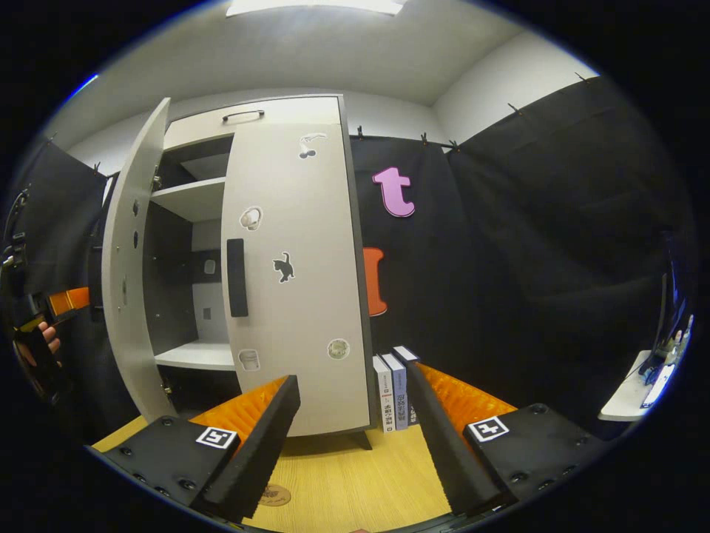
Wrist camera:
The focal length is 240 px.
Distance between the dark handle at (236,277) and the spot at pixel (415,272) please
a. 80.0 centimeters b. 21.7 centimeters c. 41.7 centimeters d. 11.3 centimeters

a. 80.0 centimeters

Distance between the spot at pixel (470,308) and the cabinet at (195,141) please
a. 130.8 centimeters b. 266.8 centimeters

a. 130.8 centimeters

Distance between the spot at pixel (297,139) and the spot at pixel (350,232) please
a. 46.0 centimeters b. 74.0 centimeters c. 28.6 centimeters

c. 28.6 centimeters

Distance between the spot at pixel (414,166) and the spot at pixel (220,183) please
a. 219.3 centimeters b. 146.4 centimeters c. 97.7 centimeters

c. 97.7 centimeters

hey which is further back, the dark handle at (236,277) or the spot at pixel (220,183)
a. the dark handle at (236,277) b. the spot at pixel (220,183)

b. the spot at pixel (220,183)

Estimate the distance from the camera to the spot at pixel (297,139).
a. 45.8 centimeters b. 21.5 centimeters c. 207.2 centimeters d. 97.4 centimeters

a. 45.8 centimeters

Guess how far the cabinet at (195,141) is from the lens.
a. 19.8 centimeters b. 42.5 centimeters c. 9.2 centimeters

b. 42.5 centimeters

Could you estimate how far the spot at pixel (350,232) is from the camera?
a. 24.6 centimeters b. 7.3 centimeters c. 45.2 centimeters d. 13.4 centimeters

c. 45.2 centimeters

